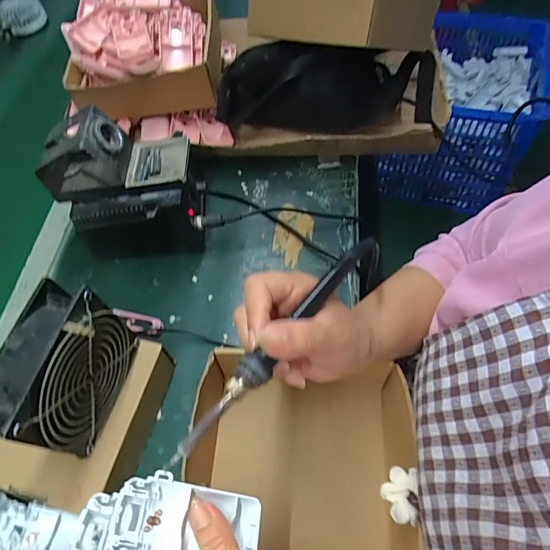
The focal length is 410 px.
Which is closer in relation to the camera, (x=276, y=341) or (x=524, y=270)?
(x=276, y=341)

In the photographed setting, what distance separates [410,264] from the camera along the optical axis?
16.39 inches

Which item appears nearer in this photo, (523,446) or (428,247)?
(523,446)

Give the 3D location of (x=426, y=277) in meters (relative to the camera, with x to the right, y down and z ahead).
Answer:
(0.142, 0.003, 0.393)

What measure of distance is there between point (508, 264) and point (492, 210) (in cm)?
13.8

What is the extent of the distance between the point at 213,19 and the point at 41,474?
0.66m

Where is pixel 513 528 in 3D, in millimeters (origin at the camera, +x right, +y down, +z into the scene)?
(133, 142, 231)

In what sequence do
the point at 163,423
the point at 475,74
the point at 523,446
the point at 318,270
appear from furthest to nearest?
the point at 475,74 → the point at 318,270 → the point at 163,423 → the point at 523,446

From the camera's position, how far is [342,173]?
586 mm

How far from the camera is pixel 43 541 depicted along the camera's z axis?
0.35 metres

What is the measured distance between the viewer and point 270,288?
0.909ft

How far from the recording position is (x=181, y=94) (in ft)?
1.97

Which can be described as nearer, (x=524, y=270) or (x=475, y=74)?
(x=524, y=270)

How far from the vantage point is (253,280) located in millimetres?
274

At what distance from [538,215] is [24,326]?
0.37 m

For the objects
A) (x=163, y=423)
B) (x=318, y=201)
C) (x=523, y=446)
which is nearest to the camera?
(x=523, y=446)

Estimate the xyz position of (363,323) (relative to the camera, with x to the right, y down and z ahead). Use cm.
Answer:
(6.6, 3.7, 31.1)

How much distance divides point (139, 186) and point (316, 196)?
9.37 inches

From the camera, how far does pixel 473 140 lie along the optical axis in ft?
3.91

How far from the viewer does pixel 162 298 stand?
49.9cm

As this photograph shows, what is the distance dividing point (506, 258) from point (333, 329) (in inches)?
4.81

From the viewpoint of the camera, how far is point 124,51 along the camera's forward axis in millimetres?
559

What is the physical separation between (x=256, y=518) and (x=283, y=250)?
323mm
